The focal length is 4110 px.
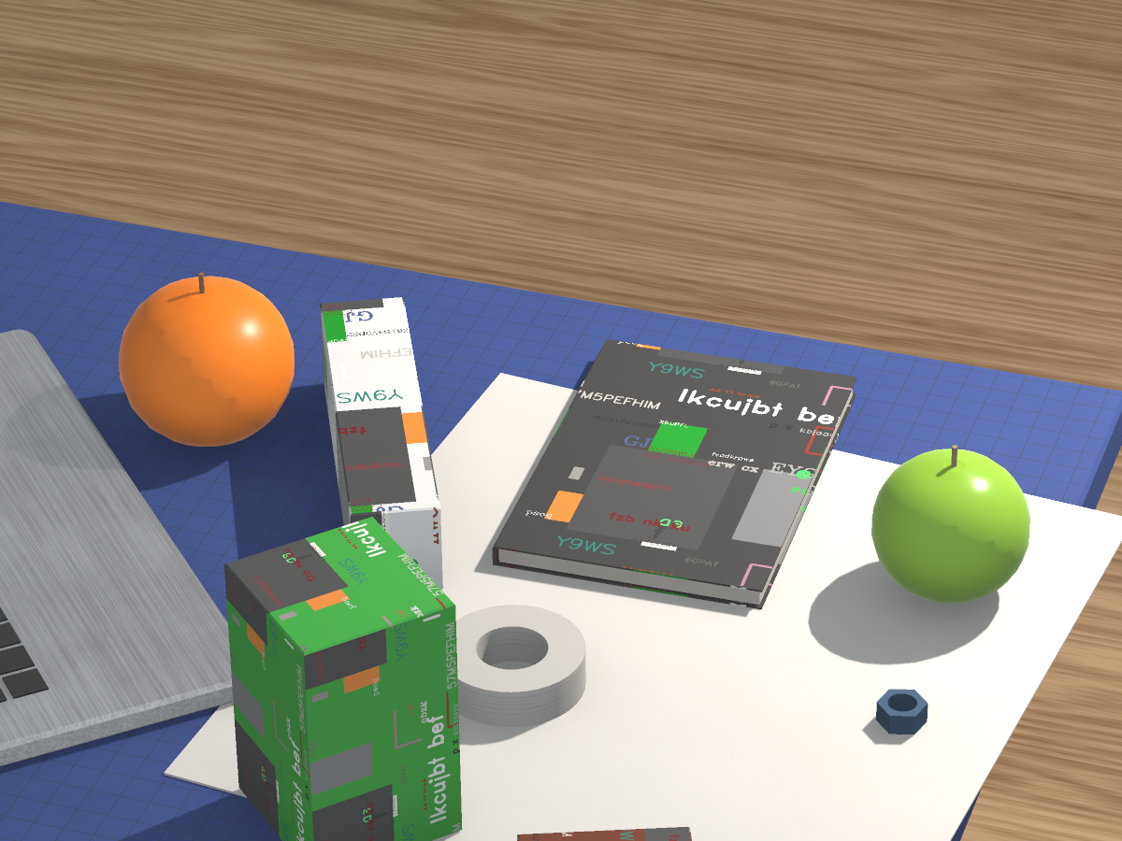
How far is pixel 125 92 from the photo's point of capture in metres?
3.956

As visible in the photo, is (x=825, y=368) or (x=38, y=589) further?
(x=825, y=368)

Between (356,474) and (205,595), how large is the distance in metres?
0.089

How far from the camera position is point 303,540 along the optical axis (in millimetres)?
1700

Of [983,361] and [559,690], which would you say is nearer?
[559,690]

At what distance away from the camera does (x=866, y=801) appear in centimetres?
174.0

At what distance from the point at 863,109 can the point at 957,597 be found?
211.1 centimetres

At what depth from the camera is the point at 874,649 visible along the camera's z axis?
1831 millimetres

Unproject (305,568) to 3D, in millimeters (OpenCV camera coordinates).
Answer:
(-105, 61, 1683)

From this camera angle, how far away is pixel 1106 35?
4.034 m

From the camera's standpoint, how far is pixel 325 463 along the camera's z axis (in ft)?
6.440

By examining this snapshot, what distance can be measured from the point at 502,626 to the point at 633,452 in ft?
0.533

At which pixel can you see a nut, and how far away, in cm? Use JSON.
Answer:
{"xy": [901, 711], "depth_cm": 177.6}

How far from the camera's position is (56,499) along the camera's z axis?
191.6 cm

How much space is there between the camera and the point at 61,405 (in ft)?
6.508

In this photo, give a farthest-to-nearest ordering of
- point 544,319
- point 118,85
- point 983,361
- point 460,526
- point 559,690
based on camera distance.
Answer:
point 118,85 > point 983,361 > point 544,319 > point 460,526 > point 559,690

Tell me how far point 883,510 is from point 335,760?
1.005 feet

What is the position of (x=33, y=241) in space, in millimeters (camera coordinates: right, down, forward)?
(-275, -93, 2140)
